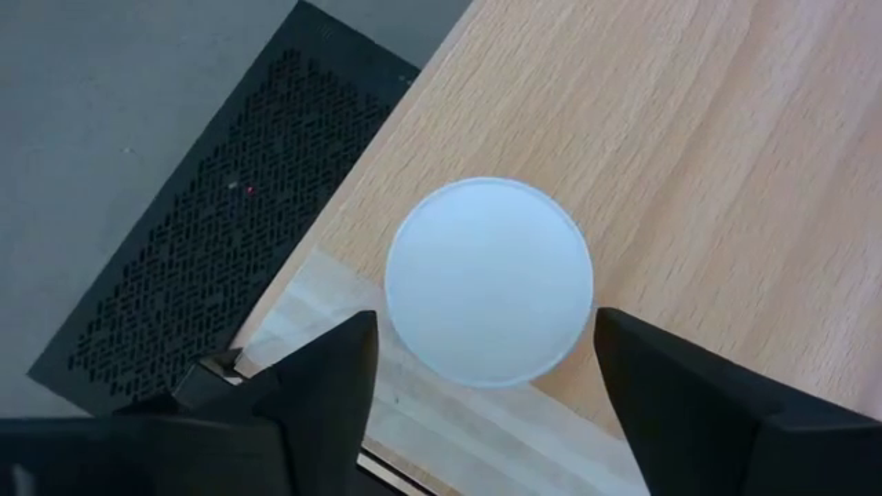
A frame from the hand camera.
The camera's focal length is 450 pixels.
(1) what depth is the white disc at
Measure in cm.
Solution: 9.4 centimetres
